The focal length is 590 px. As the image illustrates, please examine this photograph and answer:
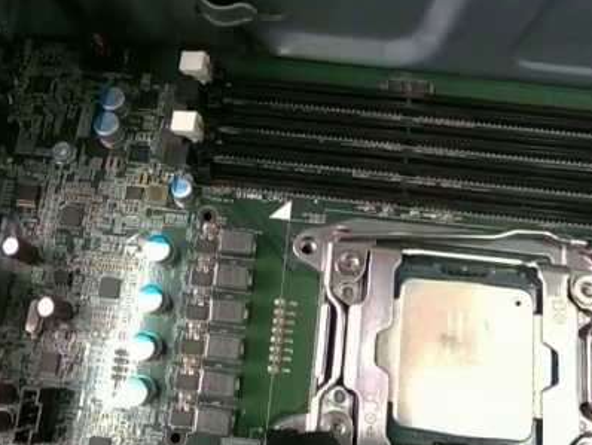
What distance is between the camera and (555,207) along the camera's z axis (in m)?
0.186

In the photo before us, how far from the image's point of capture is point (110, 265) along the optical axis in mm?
179

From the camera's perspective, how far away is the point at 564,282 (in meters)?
0.176

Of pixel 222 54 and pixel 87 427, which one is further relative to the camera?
pixel 222 54

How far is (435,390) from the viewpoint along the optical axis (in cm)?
16.7

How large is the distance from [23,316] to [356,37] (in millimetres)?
137

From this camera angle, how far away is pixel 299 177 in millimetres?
186

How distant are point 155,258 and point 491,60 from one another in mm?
122

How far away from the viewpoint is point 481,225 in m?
0.184

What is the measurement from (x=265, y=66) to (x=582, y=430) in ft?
0.472

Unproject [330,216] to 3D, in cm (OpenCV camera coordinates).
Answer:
(1.1, -0.2, 18.5)

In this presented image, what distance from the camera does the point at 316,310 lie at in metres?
0.178

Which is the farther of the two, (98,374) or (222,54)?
(222,54)

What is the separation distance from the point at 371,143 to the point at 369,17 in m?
0.039

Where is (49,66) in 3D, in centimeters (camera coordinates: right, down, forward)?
(-8.4, -5.3, 19.4)

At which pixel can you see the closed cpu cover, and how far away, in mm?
(374, 350), 169 mm

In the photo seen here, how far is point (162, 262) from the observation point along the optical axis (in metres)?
0.176
